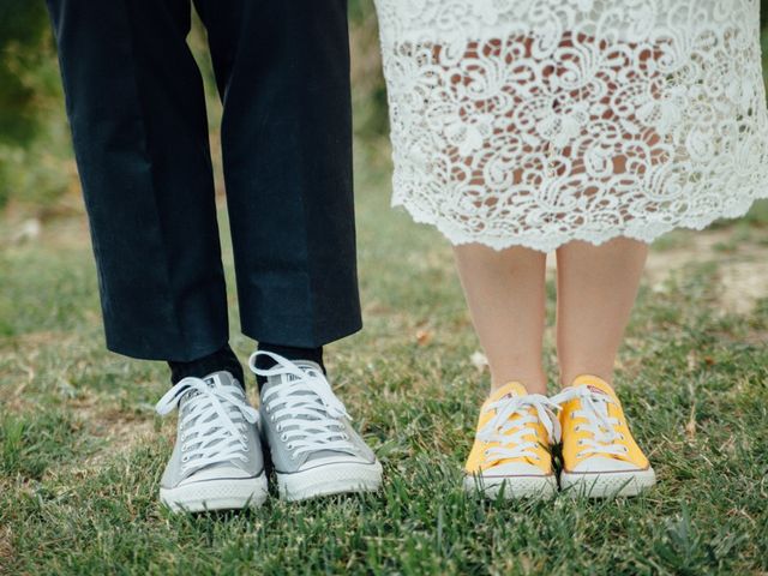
The camera depth at the black sock @ (209, 366) is 1.225 m.
The camera depth at the grey sneaker @ (311, 433) is 1.162 m.
The camera depth at the yellow sneaker @ (599, 443) is 1.153 m.
The camera depth at pixel (532, 401) is 1.175 m.
The camera depth at pixel (101, 377) is 1.608 m.
